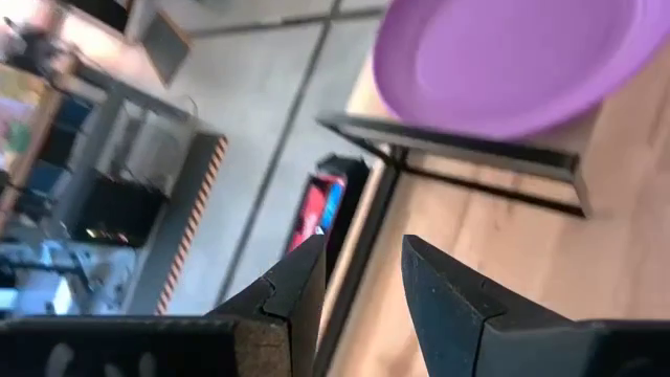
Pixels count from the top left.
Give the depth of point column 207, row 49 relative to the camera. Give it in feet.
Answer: 9.9
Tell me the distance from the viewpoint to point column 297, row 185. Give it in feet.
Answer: 5.9
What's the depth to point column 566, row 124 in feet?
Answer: 0.7
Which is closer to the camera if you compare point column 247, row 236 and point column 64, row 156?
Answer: point column 247, row 236
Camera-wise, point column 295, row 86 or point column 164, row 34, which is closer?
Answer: point column 295, row 86
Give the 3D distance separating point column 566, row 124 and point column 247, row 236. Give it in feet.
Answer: 6.1
